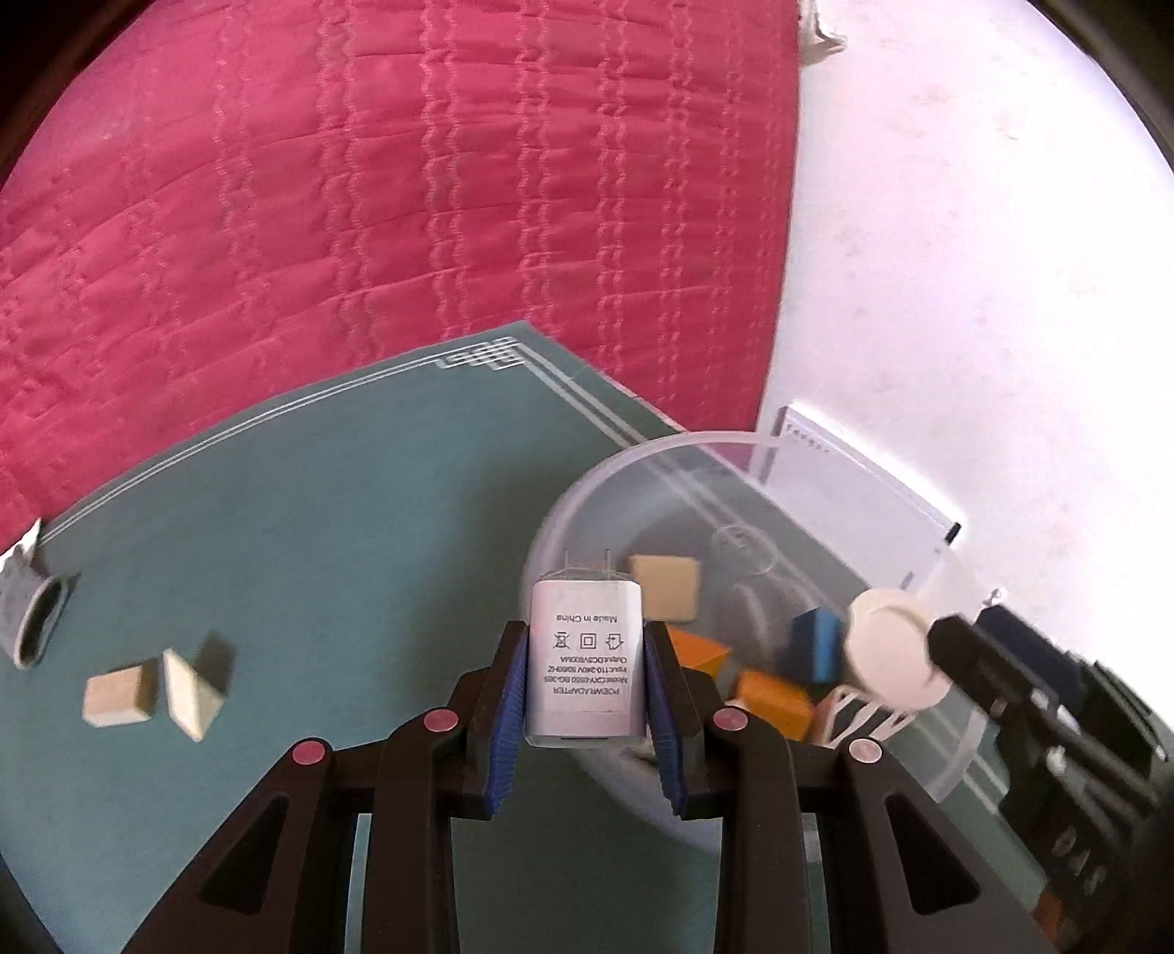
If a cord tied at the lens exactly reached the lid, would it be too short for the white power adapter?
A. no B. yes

A

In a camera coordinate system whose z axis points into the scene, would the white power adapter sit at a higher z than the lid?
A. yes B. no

B

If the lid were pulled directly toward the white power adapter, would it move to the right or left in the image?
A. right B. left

B

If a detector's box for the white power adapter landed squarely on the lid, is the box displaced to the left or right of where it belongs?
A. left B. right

B

